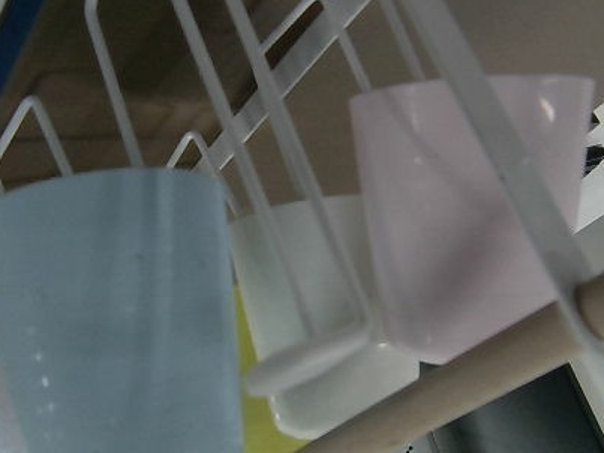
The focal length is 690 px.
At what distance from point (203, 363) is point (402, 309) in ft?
0.226

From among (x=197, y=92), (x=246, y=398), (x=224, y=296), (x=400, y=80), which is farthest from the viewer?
(x=400, y=80)

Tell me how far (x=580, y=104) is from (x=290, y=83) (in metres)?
0.140

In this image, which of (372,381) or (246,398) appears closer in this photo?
(372,381)

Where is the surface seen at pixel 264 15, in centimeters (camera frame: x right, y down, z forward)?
(-1.5, -8.5, 28.4)

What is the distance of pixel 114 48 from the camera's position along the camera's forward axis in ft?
0.878

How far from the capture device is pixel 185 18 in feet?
0.616

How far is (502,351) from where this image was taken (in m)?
0.157

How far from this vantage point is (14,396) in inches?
7.11

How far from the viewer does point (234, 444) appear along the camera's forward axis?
0.187 meters

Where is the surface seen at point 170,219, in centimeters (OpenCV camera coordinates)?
(-3.3, -0.2, 17.6)

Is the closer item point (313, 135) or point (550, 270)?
point (550, 270)

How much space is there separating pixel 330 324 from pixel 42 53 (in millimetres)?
142

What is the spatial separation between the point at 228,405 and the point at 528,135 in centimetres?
11.3

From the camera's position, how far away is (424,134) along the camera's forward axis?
7.68 inches

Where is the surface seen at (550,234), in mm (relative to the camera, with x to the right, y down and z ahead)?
(55, 2, 151)

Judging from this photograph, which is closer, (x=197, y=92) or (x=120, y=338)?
(x=120, y=338)

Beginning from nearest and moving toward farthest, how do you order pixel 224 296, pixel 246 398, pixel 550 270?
1. pixel 550 270
2. pixel 224 296
3. pixel 246 398

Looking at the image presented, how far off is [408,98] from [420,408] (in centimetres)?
8.5

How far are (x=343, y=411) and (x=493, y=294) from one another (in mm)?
71

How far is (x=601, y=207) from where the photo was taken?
1.135 m

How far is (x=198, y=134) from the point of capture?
0.317m

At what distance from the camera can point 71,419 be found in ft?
0.557
